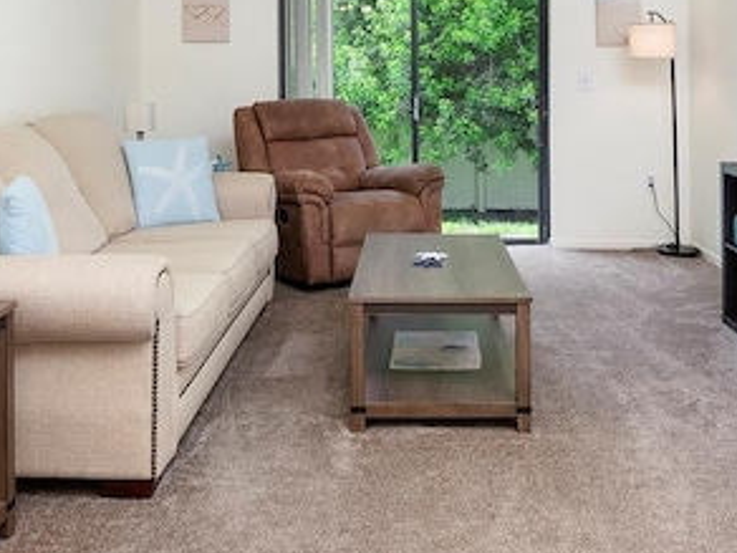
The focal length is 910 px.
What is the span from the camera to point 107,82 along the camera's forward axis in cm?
498

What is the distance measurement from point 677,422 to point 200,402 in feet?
4.52

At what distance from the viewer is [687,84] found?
568 cm

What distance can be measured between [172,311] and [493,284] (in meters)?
0.98

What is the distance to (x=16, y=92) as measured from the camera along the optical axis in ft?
12.0

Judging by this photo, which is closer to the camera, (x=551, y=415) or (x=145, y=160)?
(x=551, y=415)

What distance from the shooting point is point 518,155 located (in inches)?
241

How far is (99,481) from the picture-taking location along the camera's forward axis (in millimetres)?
2261

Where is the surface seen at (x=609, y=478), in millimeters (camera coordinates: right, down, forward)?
(604, 499, 2298)

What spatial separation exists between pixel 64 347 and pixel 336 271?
258 cm

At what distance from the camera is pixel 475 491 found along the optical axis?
7.39ft

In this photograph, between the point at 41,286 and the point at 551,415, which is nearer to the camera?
the point at 41,286

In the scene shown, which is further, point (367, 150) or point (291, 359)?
point (367, 150)

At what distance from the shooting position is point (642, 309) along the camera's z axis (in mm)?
4116

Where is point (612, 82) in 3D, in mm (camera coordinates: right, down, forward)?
(1597, -1271, 5763)

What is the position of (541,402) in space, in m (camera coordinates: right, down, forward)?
(0.54, 0.39, 2.87)

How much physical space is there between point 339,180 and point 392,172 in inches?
12.8

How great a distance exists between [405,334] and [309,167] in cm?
193

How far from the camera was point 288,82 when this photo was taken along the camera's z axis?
5945 mm

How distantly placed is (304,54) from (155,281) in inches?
163

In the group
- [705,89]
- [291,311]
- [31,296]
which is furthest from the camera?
[705,89]

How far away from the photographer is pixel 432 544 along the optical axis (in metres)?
1.99

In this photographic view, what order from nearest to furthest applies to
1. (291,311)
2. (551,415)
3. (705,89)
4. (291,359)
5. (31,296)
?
(31,296) < (551,415) < (291,359) < (291,311) < (705,89)
